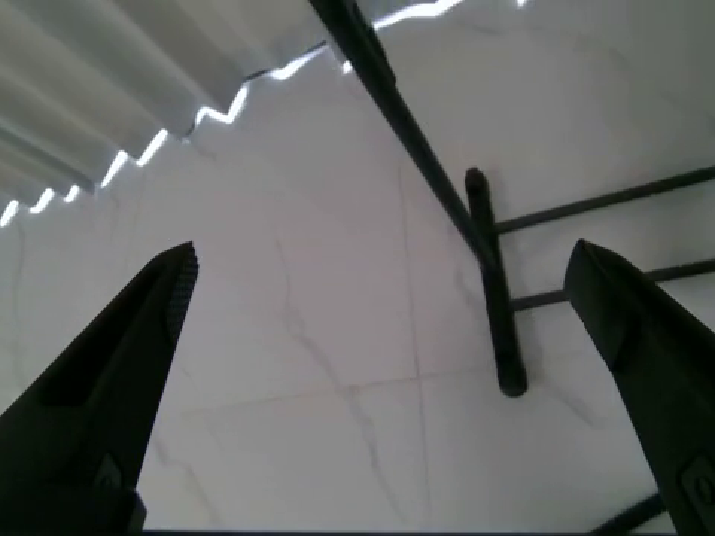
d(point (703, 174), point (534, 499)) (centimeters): 54.5
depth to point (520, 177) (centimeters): 87.8
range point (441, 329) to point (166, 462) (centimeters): 63.2
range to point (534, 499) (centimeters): 68.5
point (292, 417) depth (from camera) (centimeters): 89.7
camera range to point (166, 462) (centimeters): 98.4
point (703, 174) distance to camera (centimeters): 74.3
